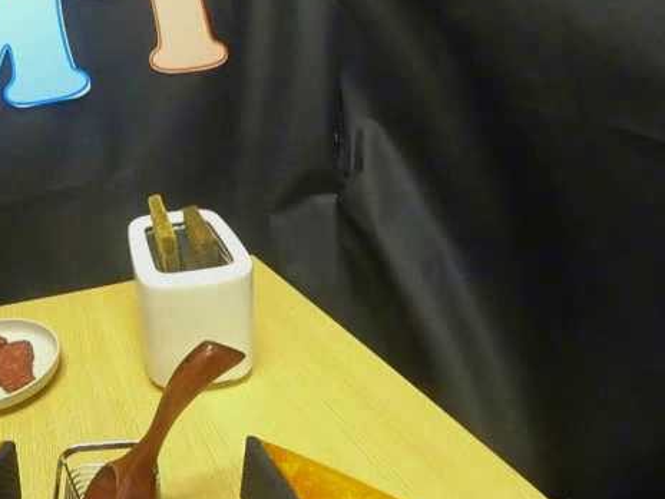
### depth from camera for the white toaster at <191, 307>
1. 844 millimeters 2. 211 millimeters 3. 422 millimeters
3

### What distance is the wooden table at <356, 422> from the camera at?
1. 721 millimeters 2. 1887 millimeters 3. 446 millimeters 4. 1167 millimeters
3

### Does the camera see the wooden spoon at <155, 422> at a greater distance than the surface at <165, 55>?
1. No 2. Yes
1

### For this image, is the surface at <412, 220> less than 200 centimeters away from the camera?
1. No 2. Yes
2

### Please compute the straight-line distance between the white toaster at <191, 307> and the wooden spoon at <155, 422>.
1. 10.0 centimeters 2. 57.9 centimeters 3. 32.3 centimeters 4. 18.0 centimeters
4

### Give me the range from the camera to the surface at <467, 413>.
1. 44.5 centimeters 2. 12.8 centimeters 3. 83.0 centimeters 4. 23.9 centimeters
3

